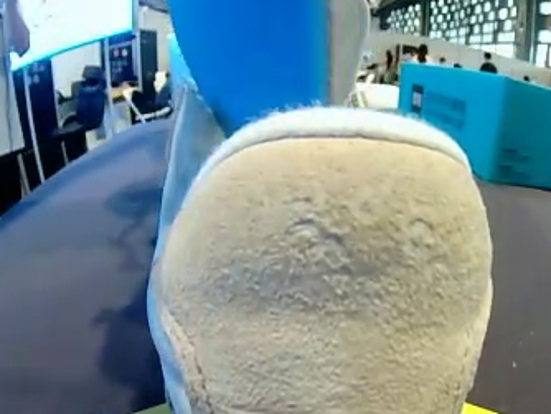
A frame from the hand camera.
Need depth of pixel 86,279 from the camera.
~22.2 centimetres
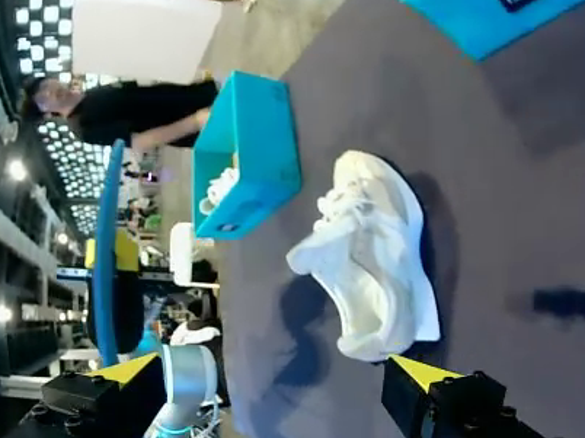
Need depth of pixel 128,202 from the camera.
~674.2 centimetres
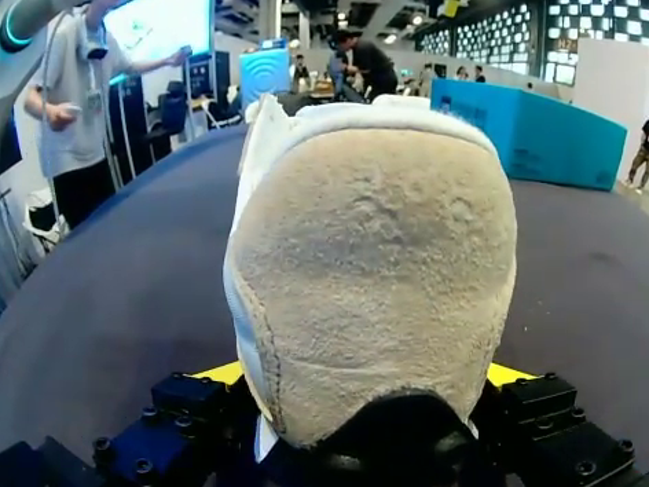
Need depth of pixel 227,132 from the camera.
~75.2 centimetres
